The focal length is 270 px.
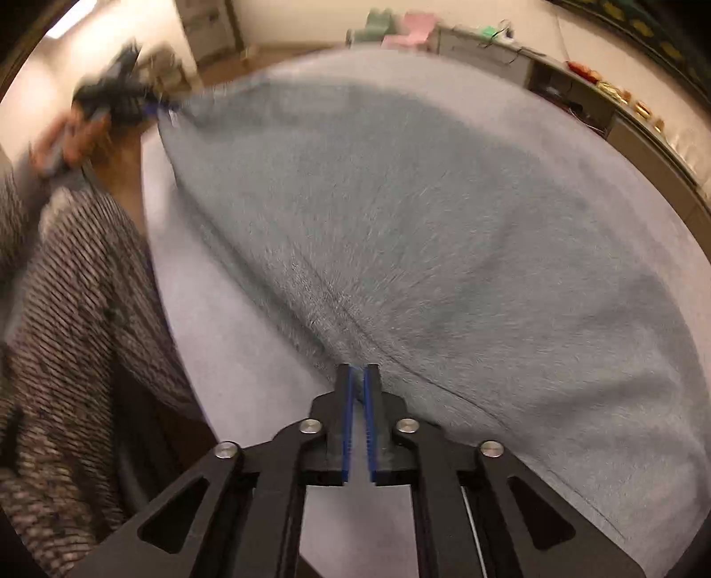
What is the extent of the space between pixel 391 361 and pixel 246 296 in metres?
0.08

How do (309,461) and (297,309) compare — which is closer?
(309,461)

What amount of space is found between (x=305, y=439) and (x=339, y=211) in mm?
124

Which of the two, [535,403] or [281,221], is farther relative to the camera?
[281,221]

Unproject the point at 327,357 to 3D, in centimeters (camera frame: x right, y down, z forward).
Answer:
(-1.1, 2.6, 11.9)

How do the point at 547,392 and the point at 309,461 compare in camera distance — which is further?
the point at 547,392

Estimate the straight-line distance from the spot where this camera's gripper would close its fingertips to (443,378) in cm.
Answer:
4.3

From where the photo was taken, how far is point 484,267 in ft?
0.42

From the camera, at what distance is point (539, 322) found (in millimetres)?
115

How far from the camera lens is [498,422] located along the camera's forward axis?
9.7 cm

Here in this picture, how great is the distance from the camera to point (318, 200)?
15.7 centimetres

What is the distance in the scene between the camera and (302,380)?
116 millimetres

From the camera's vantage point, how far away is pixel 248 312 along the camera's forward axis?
0.429 ft

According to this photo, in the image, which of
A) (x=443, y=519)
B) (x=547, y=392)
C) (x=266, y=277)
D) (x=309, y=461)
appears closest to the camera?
(x=443, y=519)

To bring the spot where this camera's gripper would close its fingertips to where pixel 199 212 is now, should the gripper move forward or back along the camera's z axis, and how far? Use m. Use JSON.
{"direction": "forward", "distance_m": 0.033}

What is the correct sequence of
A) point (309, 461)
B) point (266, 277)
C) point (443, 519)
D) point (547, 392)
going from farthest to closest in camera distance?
point (266, 277) → point (547, 392) → point (309, 461) → point (443, 519)

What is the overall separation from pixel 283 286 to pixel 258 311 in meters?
0.02

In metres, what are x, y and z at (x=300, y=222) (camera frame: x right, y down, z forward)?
(-0.030, -0.043, 0.149)

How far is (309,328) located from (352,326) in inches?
0.78

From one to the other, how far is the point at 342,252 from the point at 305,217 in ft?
0.11

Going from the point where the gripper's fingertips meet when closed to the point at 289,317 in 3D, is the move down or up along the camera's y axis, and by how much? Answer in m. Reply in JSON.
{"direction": "up", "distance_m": 0.028}

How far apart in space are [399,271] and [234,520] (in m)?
0.12

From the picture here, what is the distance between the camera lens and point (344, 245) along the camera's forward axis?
0.14 meters

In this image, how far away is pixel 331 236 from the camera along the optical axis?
0.14m

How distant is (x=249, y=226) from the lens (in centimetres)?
14.8

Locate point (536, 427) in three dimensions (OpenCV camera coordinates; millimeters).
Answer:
(84, 59, 94)

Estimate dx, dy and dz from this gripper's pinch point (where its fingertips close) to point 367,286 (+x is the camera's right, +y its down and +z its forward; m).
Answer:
(0.006, -0.043, 0.001)
